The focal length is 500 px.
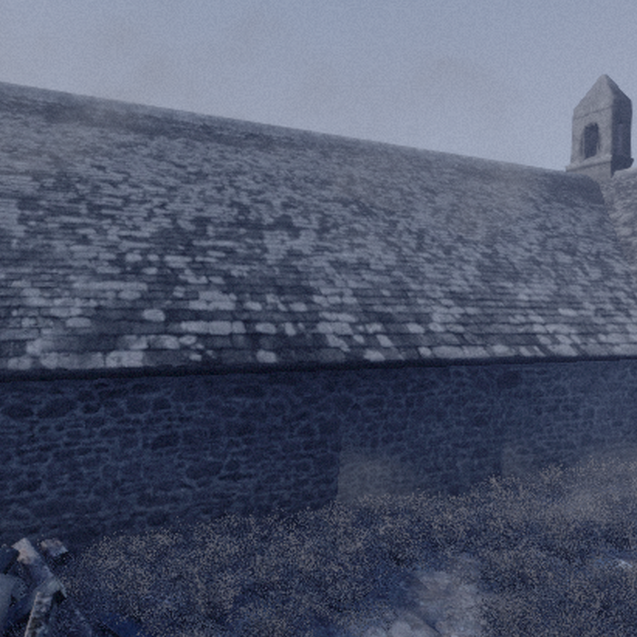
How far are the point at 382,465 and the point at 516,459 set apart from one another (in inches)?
131

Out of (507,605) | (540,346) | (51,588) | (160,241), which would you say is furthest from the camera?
(540,346)

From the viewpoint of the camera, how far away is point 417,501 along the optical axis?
9.00 m

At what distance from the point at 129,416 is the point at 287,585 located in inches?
127

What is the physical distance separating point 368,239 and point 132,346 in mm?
6446

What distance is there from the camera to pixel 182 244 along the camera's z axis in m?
9.42

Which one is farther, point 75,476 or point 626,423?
point 626,423

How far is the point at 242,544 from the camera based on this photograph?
701 centimetres

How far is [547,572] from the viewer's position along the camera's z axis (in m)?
6.95

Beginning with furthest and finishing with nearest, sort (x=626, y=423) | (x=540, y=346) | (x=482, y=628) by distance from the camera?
(x=626, y=423) → (x=540, y=346) → (x=482, y=628)

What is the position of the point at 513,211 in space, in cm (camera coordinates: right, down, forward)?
(590, -332, 1588)

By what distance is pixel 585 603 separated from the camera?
255 inches

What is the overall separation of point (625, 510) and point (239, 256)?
847cm

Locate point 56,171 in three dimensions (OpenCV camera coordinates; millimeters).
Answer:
(-5581, -3134, 9921)

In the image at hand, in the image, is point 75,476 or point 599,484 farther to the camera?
point 599,484

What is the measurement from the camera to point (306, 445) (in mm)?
8561

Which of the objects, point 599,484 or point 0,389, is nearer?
point 0,389

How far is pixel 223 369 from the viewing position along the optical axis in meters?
7.62

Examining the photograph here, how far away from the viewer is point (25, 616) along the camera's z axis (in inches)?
202

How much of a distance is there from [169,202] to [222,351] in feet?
14.2

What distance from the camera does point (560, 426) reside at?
449 inches

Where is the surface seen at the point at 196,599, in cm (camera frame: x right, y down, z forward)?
(-147, 331, 583)

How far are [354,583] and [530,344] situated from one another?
657 cm
